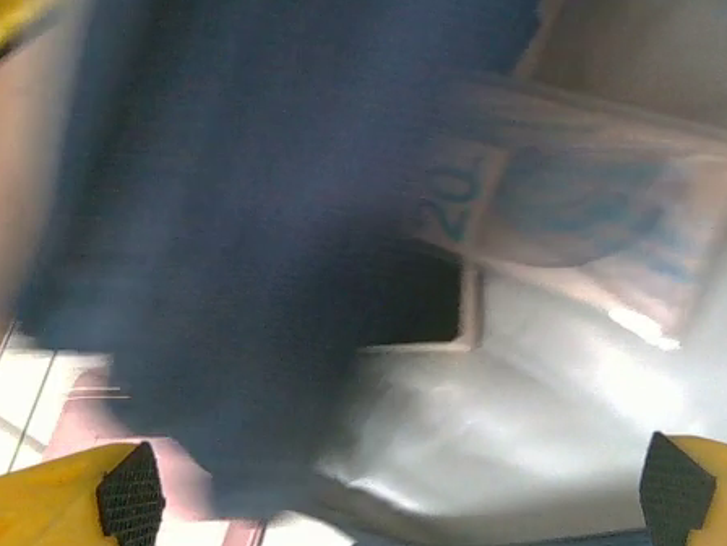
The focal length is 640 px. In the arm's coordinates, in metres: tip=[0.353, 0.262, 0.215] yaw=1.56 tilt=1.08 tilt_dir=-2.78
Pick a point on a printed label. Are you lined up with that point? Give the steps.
Printed label: at (581, 207)
Going straight down, the gripper lands at: (704, 538)
Gap right in the image ≈ -0.013 m
Gap up in the image ≈ 0.133 m
Image right, in the arm's axes = (cos(yaw), sin(yaw)) = (cos(1.56), sin(1.56)) = (0.011, 1.000)
Image up, in the arm's axes = (-sin(yaw), cos(yaw)) = (-1.000, 0.011)
Move = gap right * image right + gap up * image up = -0.013 * (0.011, 1.000) + 0.133 * (-1.000, 0.011) = (-0.133, -0.012) m
Goal = tip + move = (0.353, 0.262) + (-0.133, -0.012) = (0.220, 0.250) m
Length of the move = sqrt((-0.133)^2 + (-0.012)^2) = 0.134 m
Lined up (within 0.02 m)? 0.134 >= 0.02, so no
